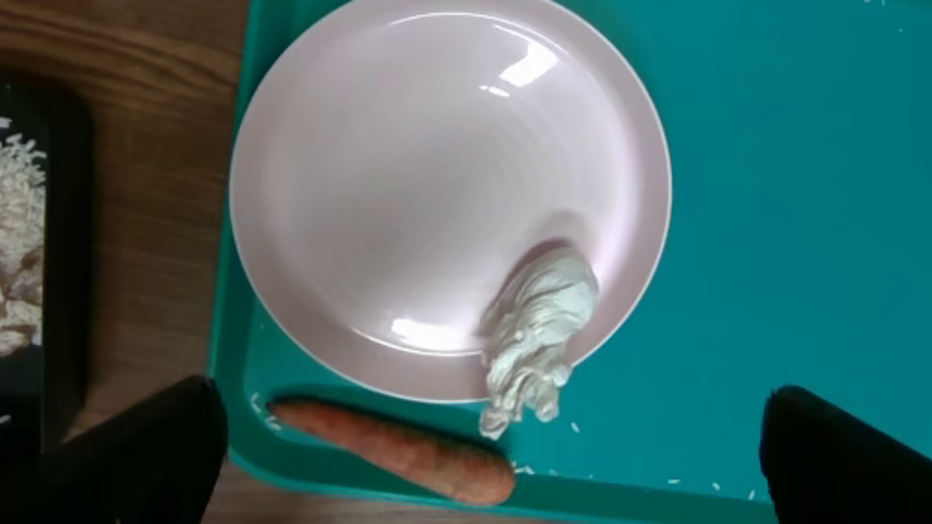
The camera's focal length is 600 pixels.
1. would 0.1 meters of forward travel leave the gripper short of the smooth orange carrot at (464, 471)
Yes.
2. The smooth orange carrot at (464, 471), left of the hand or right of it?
Left.
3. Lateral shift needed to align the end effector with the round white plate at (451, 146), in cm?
Left 1.9 centimeters.
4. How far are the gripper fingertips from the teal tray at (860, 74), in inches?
10.5 inches.
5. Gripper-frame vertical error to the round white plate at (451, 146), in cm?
Down 2.4 centimeters.
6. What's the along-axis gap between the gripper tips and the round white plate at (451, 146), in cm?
17.7 centimeters.
